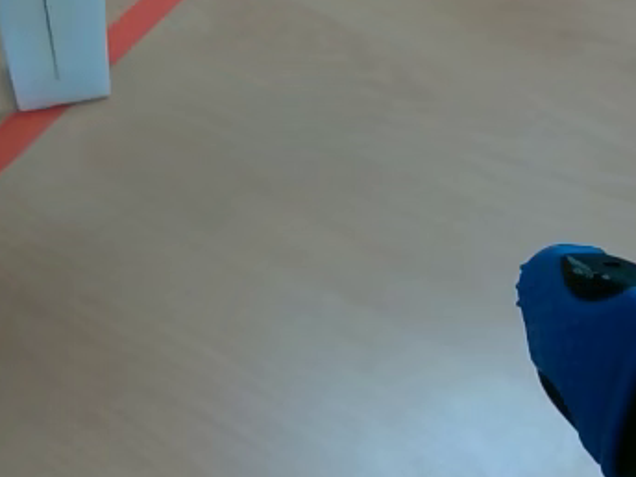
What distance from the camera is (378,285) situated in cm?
33.4

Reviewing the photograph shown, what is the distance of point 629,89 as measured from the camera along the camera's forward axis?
446 mm

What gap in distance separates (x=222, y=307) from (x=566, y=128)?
22.9cm

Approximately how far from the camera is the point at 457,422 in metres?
0.301

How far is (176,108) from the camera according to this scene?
378mm

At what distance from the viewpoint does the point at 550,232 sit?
0.369 meters

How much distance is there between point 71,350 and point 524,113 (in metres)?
0.279

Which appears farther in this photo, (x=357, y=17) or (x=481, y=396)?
(x=357, y=17)

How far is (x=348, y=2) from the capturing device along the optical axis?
1.483ft

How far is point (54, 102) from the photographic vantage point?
36.2 centimetres

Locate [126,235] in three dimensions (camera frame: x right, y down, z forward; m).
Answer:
(-0.087, -0.001, 0.328)

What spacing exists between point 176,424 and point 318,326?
0.245 feet

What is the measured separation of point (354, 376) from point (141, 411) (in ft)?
0.290

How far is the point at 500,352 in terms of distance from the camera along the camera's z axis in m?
0.323

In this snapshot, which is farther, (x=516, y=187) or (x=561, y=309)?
(x=516, y=187)

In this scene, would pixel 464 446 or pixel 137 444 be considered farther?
pixel 464 446

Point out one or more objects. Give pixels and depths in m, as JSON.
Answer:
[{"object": "leaf", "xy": [47, 15], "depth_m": 0.322}]

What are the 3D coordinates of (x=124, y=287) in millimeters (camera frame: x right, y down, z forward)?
(-84, 21, 312)
